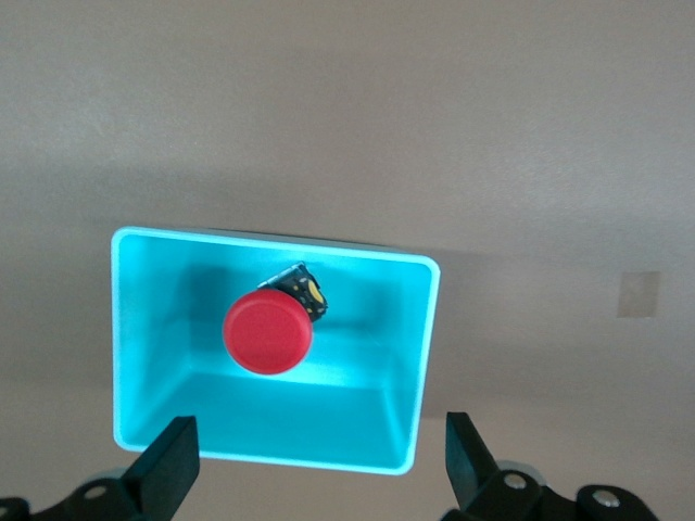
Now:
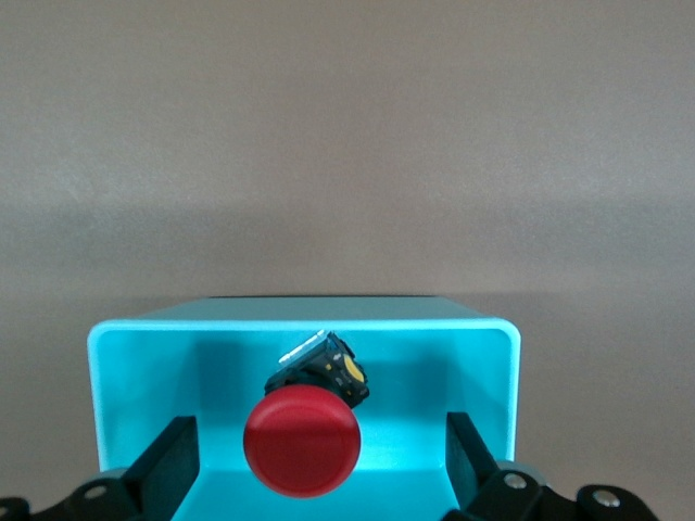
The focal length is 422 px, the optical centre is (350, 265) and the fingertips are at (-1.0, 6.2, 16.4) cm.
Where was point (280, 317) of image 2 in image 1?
[264, 239]
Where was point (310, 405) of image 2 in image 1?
[276, 304]
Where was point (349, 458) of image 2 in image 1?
[302, 348]
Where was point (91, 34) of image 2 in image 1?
out of view
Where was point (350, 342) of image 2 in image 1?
[316, 276]
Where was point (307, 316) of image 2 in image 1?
[285, 240]
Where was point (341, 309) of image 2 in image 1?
[312, 241]
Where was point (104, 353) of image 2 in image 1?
[123, 254]
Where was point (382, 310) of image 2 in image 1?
[342, 247]
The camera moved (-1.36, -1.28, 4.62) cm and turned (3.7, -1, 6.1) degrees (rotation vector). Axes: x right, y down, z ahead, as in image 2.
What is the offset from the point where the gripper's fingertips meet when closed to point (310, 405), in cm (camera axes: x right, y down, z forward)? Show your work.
In image 1: (276, 304)
Lens distortion: small
Without the rotation = (276, 304) rotated by (-3.7, 1, -6.1) degrees = (289, 339)
Shift in y = 339 - 405 = -66 px
Pixels from centre = 339 - 265 = 74 px
Depth = (focal length * move down - pixels from centre * move ahead) / shift = (422 * (-1.28) - 74 * 4.62) / (-66) = (-540.16 - 341.88) / (-66) = -882.04 / (-66) = 13.4 cm
Right of the camera = (x - centre x) * depth / focal length = (310 - 350) * 13.4 / 422 = -1.3 cm
Down from the camera = (y - centre y) * depth / focal length = (405 - 265) * 13.4 / 422 = 4.4 cm
Offset = (right, down, depth) - fingertips = (-1.3, 4.4, 13.4) - (-1.0, 6.2, 16.4) = (-0.3, -1.8, -3.0) cm
Would the fingertips close on that exact spot? no
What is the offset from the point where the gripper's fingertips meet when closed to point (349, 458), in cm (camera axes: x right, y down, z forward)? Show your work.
In image 1: (302, 348)
Lens distortion: small
Without the rotation = (302, 348) rotated by (-3.7, 1, -6.1) degrees = (319, 381)
Shift in y = 381 - 458 = -77 px
Pixels from centre = 381 - 265 = 116 px
Depth = (focal length * move down - pixels from centre * move ahead) / shift = (422 * (-1.28) - 116 * 4.62) / (-77) = (-540.16 - 535.92) / (-77) = -1076.08 / (-77) = 14.0 cm
Right of the camera = (x - centre x) * depth / focal length = (349 - 350) * 14.0 / 422 = 0.0 cm
Down from the camera = (y - centre y) * depth / focal length = (458 - 265) * 14.0 / 422 = 6.4 cm
Offset = (right, down, depth) - fingertips = (0.0, 6.4, 14.0) - (-1.0, 6.2, 16.4) = (1.0, 0.2, -2.4) cm
Would the fingertips close on that exact spot? yes
